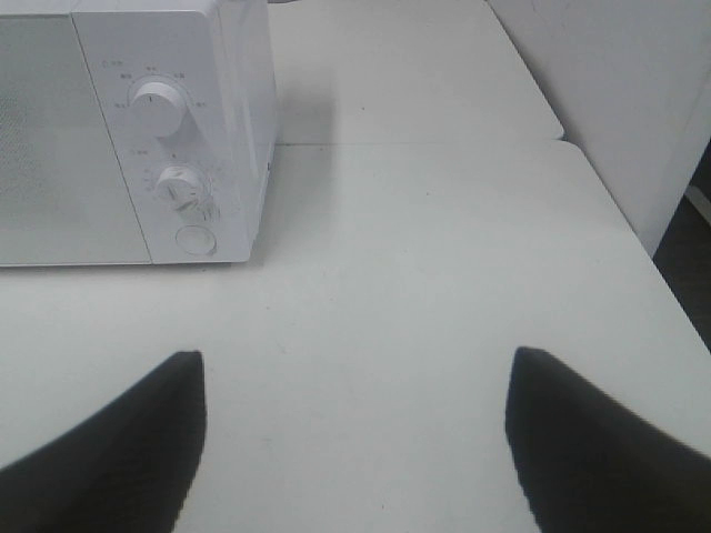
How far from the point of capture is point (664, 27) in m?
0.534

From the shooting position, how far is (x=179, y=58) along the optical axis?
0.400m

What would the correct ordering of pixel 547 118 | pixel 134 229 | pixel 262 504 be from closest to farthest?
1. pixel 262 504
2. pixel 134 229
3. pixel 547 118

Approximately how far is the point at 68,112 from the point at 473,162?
454 millimetres

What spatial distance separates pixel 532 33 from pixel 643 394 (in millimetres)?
643

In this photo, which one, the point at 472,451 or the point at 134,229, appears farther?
the point at 134,229

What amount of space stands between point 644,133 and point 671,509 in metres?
0.594

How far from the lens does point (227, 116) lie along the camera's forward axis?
1.440 ft

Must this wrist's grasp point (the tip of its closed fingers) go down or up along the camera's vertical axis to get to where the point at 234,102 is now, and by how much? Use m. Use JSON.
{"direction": "up", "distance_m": 0.150}

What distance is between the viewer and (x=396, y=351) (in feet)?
1.551

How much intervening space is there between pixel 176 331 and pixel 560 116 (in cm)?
59.8

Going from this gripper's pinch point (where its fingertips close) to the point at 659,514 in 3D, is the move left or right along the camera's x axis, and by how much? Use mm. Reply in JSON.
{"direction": "right", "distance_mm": 36}

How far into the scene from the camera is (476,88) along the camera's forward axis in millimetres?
843

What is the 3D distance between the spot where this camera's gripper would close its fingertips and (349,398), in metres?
0.331

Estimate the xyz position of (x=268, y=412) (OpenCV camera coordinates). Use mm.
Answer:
(-67, 129, 430)

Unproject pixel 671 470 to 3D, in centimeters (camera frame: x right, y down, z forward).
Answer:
(4.2, 3.0, 7.4)

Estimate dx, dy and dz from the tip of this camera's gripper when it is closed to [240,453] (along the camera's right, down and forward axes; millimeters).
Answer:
(-83, 120, 285)

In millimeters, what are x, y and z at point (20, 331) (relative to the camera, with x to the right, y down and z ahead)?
(-295, 76, 495)

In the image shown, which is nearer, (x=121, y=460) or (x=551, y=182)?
(x=121, y=460)

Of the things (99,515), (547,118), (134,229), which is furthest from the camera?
(547,118)

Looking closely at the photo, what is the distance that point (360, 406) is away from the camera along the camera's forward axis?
1.419ft

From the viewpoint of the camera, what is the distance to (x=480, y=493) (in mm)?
381

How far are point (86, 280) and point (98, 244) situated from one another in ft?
0.160

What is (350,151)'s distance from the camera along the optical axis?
71.5 centimetres

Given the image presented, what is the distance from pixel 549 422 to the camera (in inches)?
3.93

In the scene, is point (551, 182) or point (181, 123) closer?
point (181, 123)

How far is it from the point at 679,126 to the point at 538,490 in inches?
20.38
